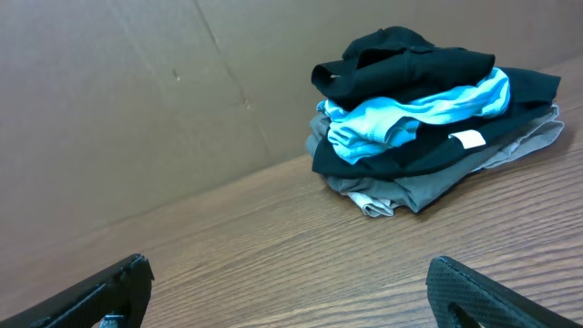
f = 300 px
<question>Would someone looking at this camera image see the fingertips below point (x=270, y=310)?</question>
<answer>no</answer>
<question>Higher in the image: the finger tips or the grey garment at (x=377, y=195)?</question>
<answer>the grey garment at (x=377, y=195)</answer>
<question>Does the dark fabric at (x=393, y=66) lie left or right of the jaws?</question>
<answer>right</answer>
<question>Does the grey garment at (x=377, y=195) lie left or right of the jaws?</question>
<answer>right</answer>
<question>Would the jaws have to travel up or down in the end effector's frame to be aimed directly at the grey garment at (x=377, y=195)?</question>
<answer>down</answer>
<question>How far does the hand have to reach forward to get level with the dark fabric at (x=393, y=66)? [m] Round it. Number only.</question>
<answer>0.31</answer>
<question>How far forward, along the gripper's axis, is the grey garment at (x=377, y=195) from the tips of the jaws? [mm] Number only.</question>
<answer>250</answer>
